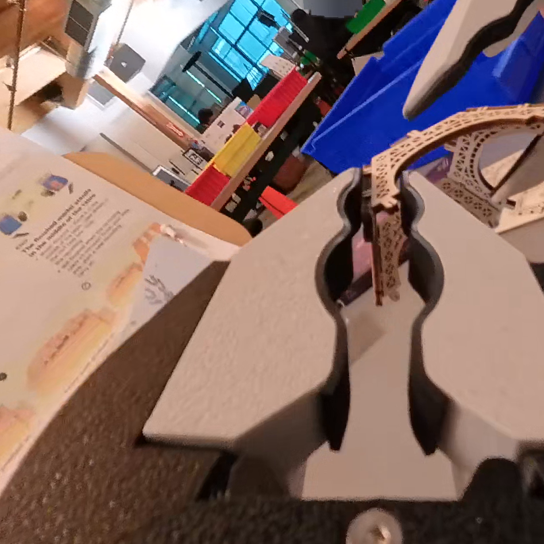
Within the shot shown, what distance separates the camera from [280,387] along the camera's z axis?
0.07m

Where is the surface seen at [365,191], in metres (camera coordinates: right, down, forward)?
(0.029, -0.024, 0.130)

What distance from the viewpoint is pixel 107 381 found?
0.268ft

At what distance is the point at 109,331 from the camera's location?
43.9cm

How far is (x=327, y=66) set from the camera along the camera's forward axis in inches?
146.11

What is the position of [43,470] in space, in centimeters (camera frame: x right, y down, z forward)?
(-2.7, 2.5, 7.2)

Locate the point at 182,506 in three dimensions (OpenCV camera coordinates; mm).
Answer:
(-9, 28, 64)

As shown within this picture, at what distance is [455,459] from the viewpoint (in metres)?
0.07

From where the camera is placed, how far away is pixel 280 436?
0.231ft

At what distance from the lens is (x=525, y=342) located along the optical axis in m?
0.07

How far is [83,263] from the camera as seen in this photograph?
1.519 ft

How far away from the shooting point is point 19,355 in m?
0.43
